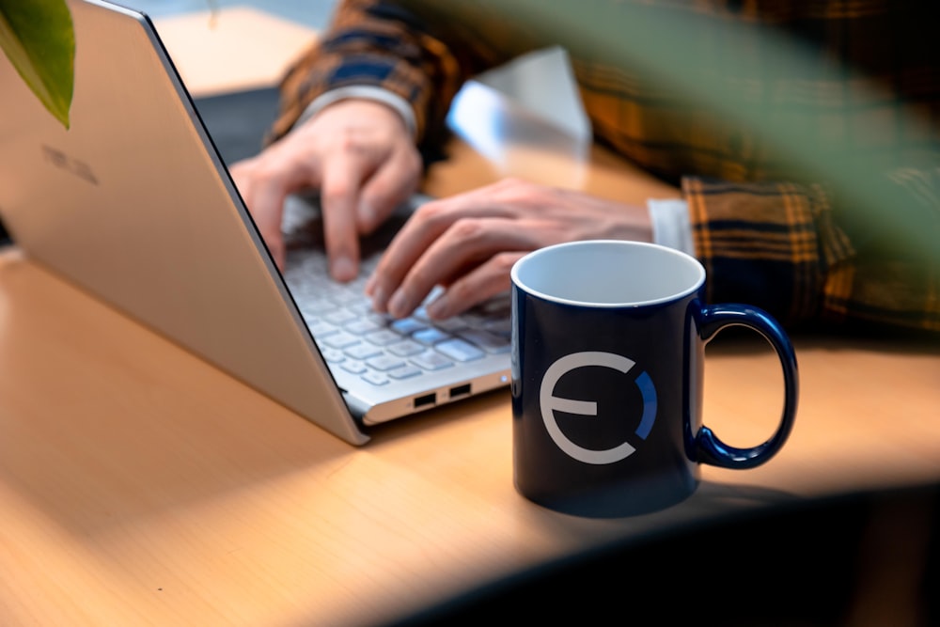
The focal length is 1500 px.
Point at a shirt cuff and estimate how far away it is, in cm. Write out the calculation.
Location: (362, 95)
Endpoints: (307, 104), (410, 105)
Size in pixels = sqrt((410 - 307)**2 + (105 - 104)**2) = 103 px
Real size ~ 7.2 cm
Distance = focal length * real size / size in pixels = 1500 * 7.2 / 103 = 104.9 cm
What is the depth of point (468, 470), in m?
0.69
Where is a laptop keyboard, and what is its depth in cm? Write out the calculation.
Location: (386, 333)
Endpoints: (294, 299), (507, 352)
Size in pixels = sqrt((507 - 294)**2 + (352 - 299)**2) = 219 px
Real size ~ 11.4 cm
Distance = focal length * real size / size in pixels = 1500 * 11.4 / 219 = 78.1 cm
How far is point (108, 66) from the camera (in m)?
0.68
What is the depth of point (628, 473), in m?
0.65
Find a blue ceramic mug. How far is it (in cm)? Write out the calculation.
Location: (621, 376)
Endpoints: (610, 241), (630, 514)
Size in pixels = sqrt((630 - 610)**2 + (514 - 241)**2) = 274 px
Real size ~ 11.7 cm
Distance = focal length * real size / size in pixels = 1500 * 11.7 / 274 = 64.1 cm
